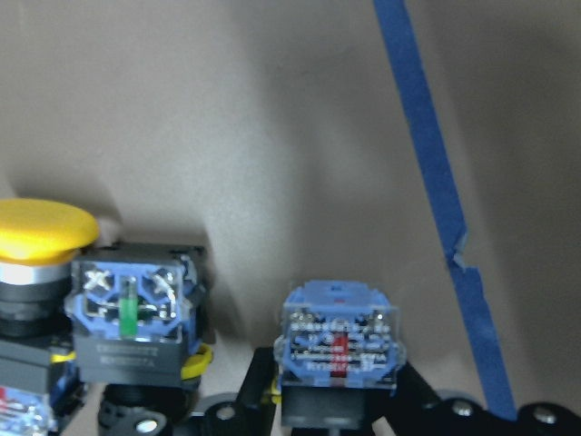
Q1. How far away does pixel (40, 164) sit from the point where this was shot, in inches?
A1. 5.9 in

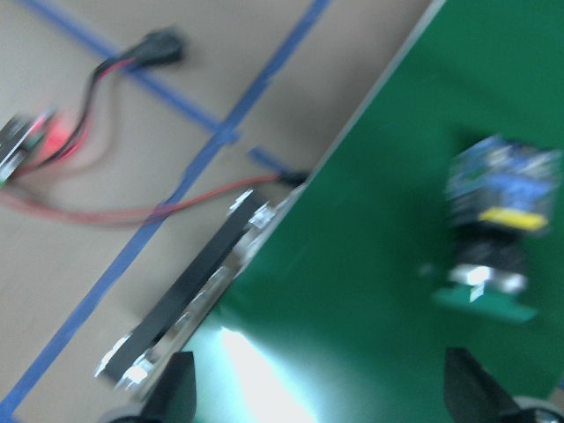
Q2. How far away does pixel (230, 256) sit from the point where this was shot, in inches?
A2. 8.6 in

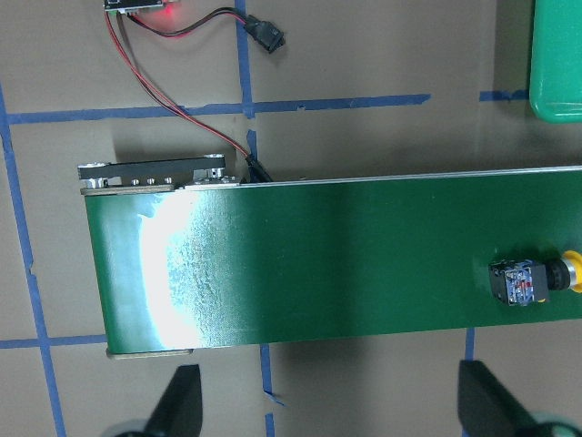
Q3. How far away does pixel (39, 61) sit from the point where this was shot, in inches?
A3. 15.8 in

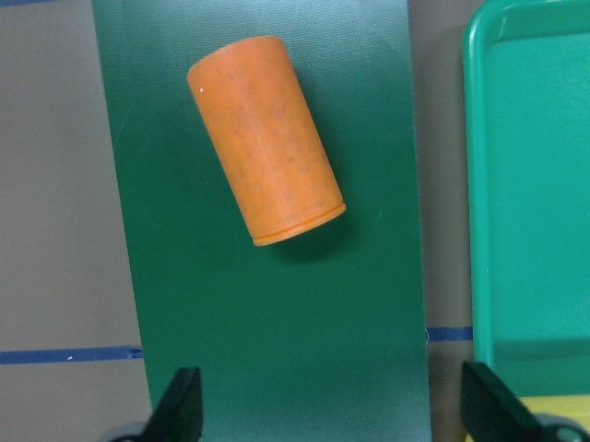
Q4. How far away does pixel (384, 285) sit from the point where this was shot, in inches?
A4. 8.6 in

